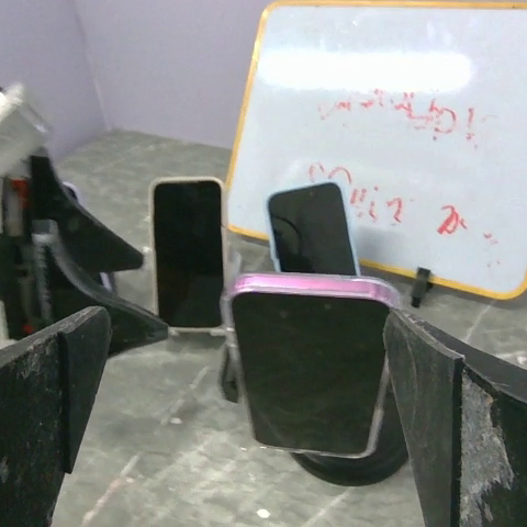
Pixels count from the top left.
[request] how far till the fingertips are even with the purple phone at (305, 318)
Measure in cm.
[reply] 3.3 centimeters.
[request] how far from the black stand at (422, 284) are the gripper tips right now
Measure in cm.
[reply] 36.5 centimeters.
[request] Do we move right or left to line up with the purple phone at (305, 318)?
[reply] Right.
